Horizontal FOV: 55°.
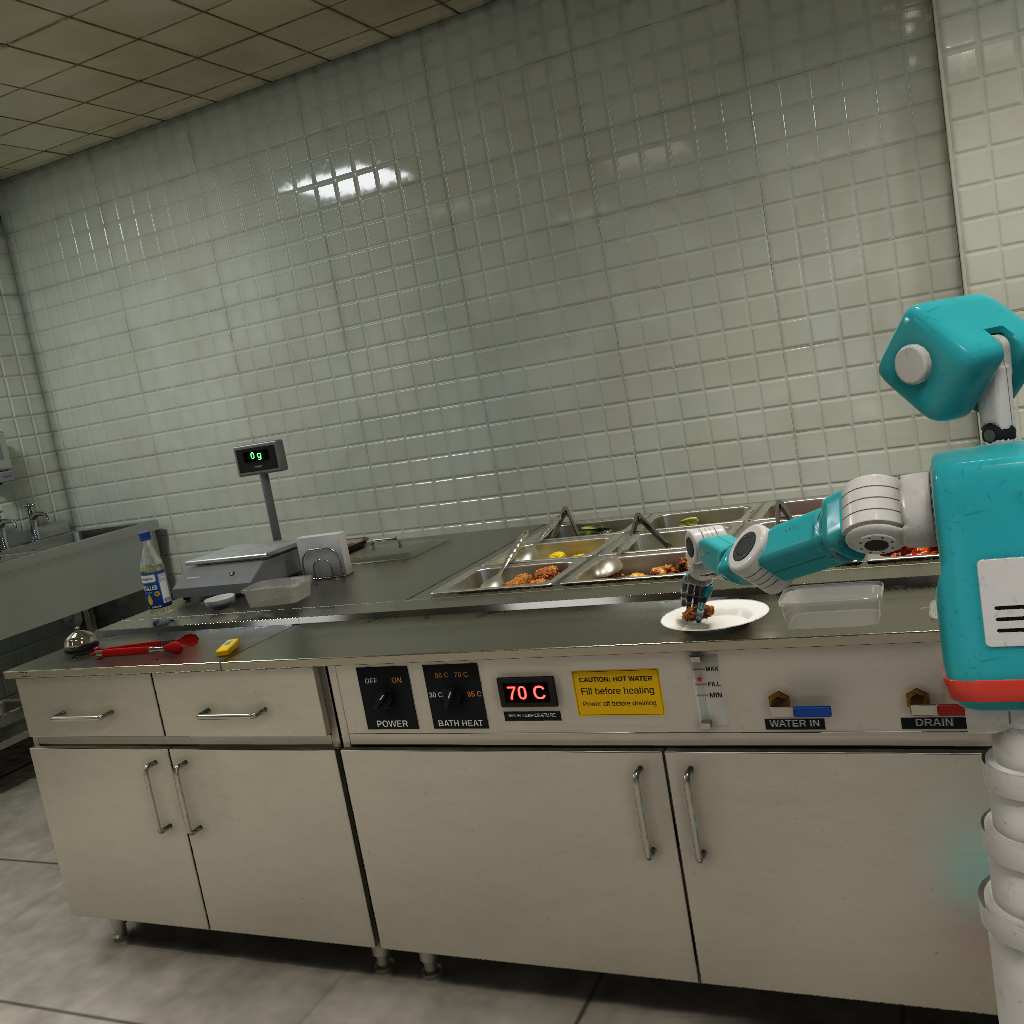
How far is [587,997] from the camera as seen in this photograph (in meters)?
2.015

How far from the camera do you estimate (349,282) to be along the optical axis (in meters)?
4.128

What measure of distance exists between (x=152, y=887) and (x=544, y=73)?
300.0cm

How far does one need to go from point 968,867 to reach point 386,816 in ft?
3.622

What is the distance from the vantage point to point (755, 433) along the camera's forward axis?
356.3 cm

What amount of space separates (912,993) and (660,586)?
0.853 metres

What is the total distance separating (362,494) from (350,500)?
0.071 meters

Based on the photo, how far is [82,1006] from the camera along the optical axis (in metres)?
2.306

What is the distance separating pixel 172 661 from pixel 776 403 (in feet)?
7.469

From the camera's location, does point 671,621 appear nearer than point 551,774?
Yes

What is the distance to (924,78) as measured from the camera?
3.128m

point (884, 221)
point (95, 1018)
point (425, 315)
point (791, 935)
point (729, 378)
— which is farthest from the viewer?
point (425, 315)

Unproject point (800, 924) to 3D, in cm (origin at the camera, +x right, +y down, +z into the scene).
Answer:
(50.6, 72.4, 171.2)

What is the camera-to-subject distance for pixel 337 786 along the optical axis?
6.820 ft

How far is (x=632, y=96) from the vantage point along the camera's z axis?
11.520 feet

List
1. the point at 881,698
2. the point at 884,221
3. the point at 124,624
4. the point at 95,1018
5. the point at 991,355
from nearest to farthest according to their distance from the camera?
the point at 991,355 < the point at 881,698 < the point at 95,1018 < the point at 124,624 < the point at 884,221

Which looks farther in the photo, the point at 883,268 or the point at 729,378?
the point at 729,378

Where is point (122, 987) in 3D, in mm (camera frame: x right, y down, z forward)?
(-941, 1149, 2358)

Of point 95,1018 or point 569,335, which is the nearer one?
point 95,1018

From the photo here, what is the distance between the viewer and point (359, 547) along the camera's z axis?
3.380m

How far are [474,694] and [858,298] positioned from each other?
2185mm

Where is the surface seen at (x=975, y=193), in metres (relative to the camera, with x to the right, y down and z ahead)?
(1.418, -0.974, 2.985)

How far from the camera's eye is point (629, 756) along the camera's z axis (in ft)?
5.852
